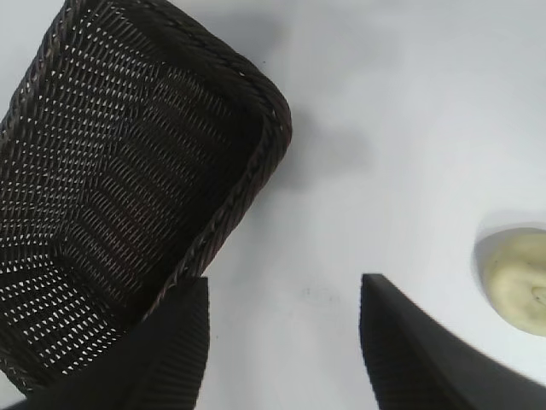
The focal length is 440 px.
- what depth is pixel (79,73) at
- 33.2 centimetres, roughly.
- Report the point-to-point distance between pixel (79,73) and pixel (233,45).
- About 12.1 centimetres apart.
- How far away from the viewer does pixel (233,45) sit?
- Pixel (233,45) sits about 36.4 centimetres away.
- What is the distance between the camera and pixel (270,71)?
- It's roughly 35.3 centimetres from the lens.
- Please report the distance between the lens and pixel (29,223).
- Looks like 36.6 centimetres.
